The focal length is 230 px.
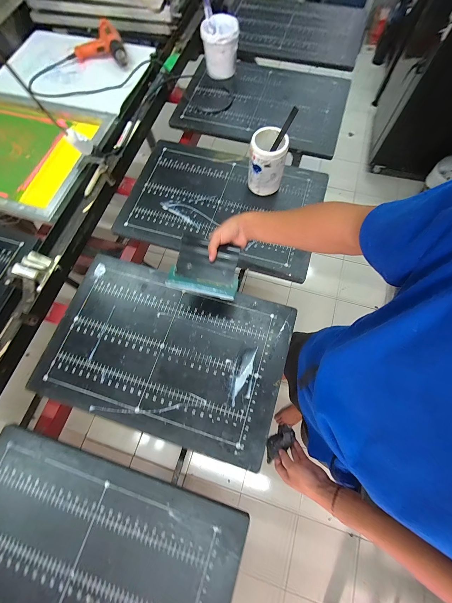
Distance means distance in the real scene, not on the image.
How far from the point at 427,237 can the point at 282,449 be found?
53.0 cm

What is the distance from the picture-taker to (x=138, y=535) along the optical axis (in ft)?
1.464

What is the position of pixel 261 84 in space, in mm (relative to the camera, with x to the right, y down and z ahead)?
(141, -862, 968)

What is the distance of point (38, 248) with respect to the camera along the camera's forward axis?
28.32 inches

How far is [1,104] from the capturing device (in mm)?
983

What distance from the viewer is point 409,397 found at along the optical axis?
25.3 centimetres

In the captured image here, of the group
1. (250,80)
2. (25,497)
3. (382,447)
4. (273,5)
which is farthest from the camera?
(273,5)

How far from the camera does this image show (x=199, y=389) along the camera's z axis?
0.546 m

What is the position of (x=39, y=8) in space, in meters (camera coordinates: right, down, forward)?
(-0.864, -1.347, 1.150)

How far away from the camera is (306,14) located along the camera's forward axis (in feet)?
3.582

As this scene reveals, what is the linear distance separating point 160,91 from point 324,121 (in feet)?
2.168

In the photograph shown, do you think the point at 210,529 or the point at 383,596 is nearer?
the point at 210,529

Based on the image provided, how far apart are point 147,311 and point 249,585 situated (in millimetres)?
1511

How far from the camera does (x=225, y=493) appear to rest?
4.052 ft

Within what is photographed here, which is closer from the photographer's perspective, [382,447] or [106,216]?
[382,447]

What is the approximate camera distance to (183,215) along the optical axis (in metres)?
0.736

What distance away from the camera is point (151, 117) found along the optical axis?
96.7cm

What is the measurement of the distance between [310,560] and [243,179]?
6.233ft

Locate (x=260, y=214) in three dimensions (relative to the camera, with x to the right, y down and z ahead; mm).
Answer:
(74, -184, 503)

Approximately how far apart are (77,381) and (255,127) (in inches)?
39.74

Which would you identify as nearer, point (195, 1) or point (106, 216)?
point (195, 1)

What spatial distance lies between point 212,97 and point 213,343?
3.191 ft

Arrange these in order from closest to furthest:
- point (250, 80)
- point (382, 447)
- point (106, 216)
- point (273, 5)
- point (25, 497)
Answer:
1. point (382, 447)
2. point (25, 497)
3. point (250, 80)
4. point (273, 5)
5. point (106, 216)
